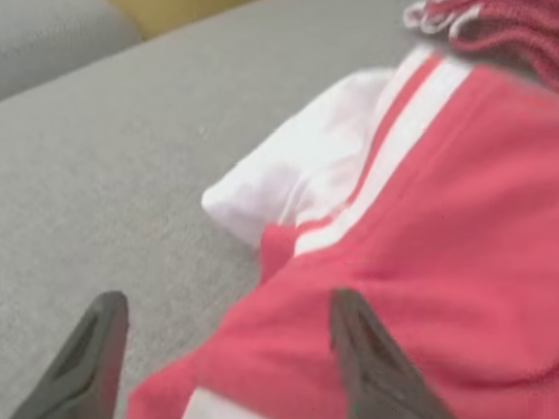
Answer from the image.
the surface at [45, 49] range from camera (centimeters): 49.1
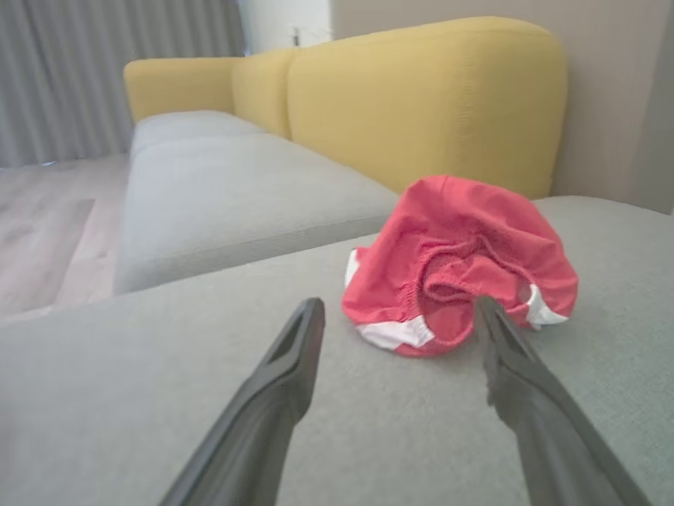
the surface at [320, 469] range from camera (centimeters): 21.9
